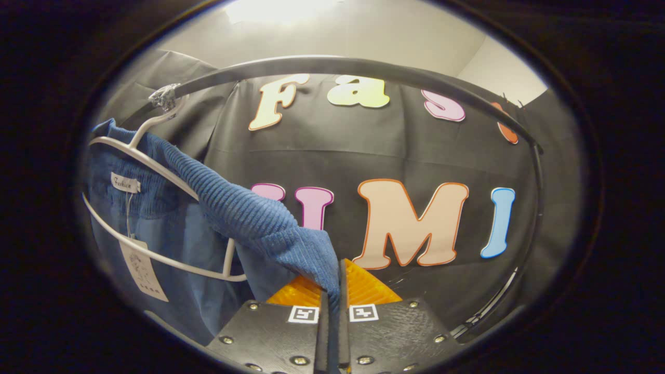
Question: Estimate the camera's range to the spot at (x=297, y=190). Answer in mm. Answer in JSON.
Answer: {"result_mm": 496}

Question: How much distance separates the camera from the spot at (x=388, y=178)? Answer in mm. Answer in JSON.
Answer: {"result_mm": 459}

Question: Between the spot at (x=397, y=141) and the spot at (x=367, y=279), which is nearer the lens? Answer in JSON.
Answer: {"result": "spot at (x=367, y=279)"}

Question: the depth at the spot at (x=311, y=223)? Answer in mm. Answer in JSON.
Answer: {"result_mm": 475}

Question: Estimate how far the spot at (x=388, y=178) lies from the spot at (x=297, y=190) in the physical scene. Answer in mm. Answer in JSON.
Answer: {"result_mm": 276}

